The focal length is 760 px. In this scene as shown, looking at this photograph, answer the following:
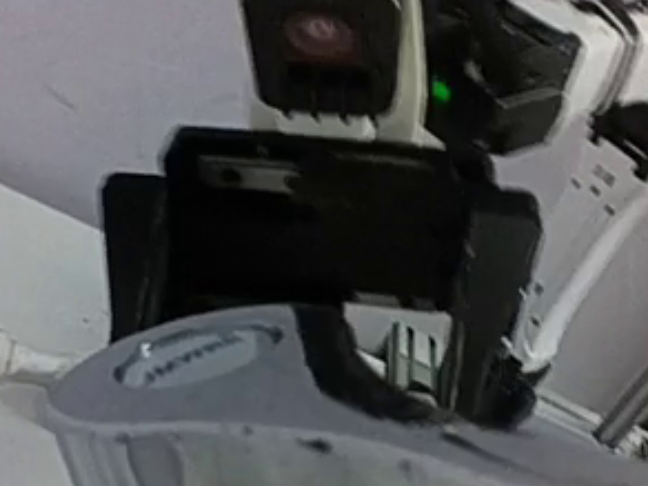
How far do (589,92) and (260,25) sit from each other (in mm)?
244

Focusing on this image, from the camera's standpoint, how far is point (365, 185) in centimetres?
21.2

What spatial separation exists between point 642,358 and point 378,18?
2.585ft

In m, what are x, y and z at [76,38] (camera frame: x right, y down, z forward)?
(-0.257, -0.218, 0.749)

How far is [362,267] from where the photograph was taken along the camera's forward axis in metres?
0.223

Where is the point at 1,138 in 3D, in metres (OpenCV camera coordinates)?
(-0.363, -0.123, 0.799)

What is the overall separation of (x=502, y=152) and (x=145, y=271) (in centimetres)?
18.1

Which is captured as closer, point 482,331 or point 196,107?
point 482,331

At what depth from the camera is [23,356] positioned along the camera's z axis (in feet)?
1.771

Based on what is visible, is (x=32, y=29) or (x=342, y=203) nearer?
(x=342, y=203)

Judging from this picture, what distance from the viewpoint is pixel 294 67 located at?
0.608 feet

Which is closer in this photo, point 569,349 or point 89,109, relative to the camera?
point 89,109

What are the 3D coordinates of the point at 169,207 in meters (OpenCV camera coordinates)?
(-0.043, -0.010, 0.207)

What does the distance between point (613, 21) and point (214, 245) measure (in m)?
0.284

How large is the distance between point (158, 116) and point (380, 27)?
64.2 centimetres

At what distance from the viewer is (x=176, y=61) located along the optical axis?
0.752 metres

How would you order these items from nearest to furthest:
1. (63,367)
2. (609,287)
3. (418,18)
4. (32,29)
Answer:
(418,18) → (63,367) → (32,29) → (609,287)

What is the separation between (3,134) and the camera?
796mm

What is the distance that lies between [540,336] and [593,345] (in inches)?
11.67

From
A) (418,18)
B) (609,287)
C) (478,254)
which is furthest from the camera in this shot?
(609,287)

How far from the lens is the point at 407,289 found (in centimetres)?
22.6

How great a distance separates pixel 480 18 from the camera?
297 mm

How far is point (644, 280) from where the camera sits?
0.798 metres
